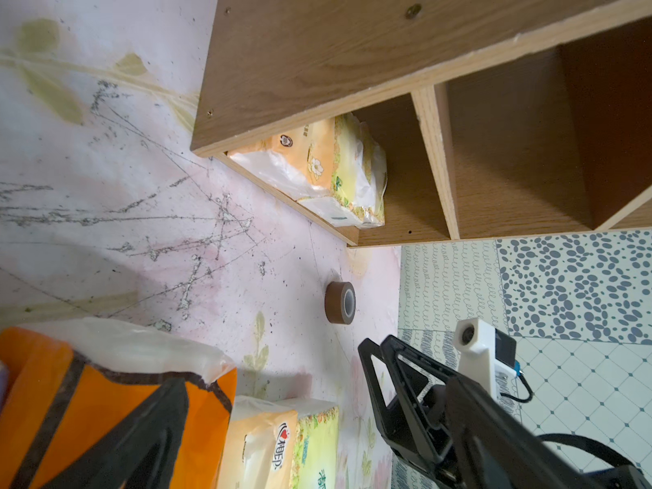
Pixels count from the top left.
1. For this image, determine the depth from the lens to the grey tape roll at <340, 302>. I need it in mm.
It's 380 mm away.
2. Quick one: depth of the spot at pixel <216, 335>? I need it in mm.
221 mm, roughly.
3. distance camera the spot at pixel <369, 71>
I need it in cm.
The camera is 14.4 cm from the spot at pixel <369, 71>.
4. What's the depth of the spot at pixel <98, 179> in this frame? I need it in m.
Approximately 0.152 m.
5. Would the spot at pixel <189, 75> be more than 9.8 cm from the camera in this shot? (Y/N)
Y
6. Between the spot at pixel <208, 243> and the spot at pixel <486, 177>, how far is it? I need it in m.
Around 0.382 m.
